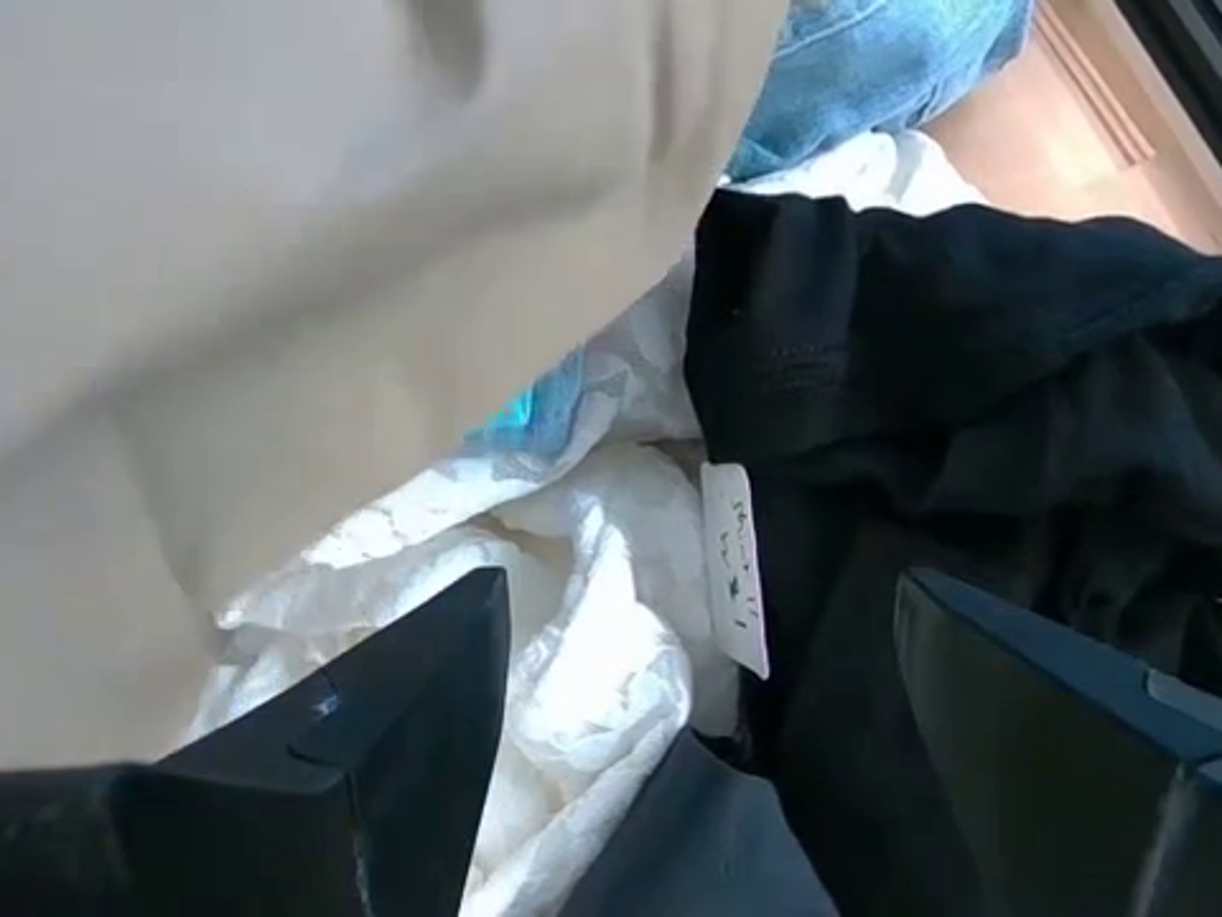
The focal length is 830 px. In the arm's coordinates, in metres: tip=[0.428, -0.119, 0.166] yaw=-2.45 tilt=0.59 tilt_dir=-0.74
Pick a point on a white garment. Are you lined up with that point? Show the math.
White garment: at (584, 520)
Spot straight below the gripper: (720, 622)
Offset right in the picture ≈ -0.035 m
Offset up in the picture ≈ 0.025 m
Picture right, in the arm's axes = (cos(yaw), sin(yaw)) = (cos(-2.45), sin(-2.45)) = (-0.770, -0.638)
Picture up, in the arm's axes = (-sin(yaw), cos(yaw)) = (0.638, -0.770)
Move = offset right * picture right + offset up * picture up = -0.035 * (-0.770, -0.638) + 0.025 * (0.638, -0.770) = (0.043, 0.003) m
Target = tip + move = (0.428, -0.119) + (0.043, 0.003) = (0.471, -0.116) m
Distance to move = sqrt(0.043^2 + 0.003^2) = 0.043 m
Lined up (within 0.02 m)? 0.043 >= 0.02, so no
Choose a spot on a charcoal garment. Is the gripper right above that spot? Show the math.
Charcoal garment: at (1014, 403)
Spot straight below the gripper: (720, 622)
Offset right in the picture ≈ 0.067 m
Offset up in the picture ≈ 0.047 m
Picture right, in the arm's axes = (cos(yaw), sin(yaw)) = (cos(-2.45), sin(-2.45)) = (-0.770, -0.638)
Picture up, in the arm's axes = (-sin(yaw), cos(yaw)) = (0.638, -0.770)
Move = offset right * picture right + offset up * picture up = 0.067 * (-0.770, -0.638) + 0.047 * (0.638, -0.770) = (-0.022, -0.079) m
Target = tip + move = (0.428, -0.119) + (-0.022, -0.079) = (0.406, -0.198) m
Distance to move = sqrt((-0.022)^2 + (-0.079)^2) = 0.082 m
Lined up (within 0.02 m)? 0.082 >= 0.02, so no
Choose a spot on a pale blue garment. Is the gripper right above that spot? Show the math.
Pale blue garment: at (877, 59)
Spot straight below the gripper: (720, 622)
Offset right in the picture ≈ 0.042 m
Offset up in the picture ≈ 0.142 m
Picture right, in the arm's axes = (cos(yaw), sin(yaw)) = (cos(-2.45), sin(-2.45)) = (-0.770, -0.638)
Picture up, in the arm's axes = (-sin(yaw), cos(yaw)) = (0.638, -0.770)
Move = offset right * picture right + offset up * picture up = 0.042 * (-0.770, -0.638) + 0.142 * (0.638, -0.770) = (0.058, -0.136) m
Target = tip + move = (0.428, -0.119) + (0.058, -0.136) = (0.486, -0.255) m
Distance to move = sqrt(0.058^2 + (-0.136)^2) = 0.148 m
Lined up (within 0.02 m)? 0.148 >= 0.02, so no
